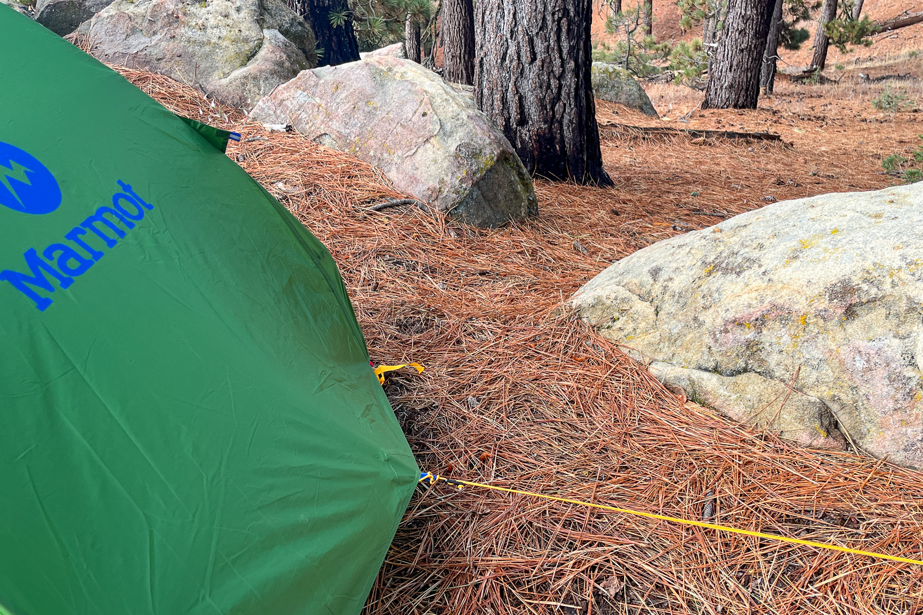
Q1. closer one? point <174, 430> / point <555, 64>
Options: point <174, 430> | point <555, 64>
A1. point <174, 430>

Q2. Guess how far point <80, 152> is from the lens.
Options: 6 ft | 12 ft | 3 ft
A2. 6 ft

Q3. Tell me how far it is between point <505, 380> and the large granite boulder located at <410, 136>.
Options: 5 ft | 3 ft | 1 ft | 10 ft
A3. 5 ft

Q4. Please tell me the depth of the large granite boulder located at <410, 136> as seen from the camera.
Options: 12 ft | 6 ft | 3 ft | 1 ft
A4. 12 ft

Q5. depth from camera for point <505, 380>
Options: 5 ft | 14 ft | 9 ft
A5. 9 ft

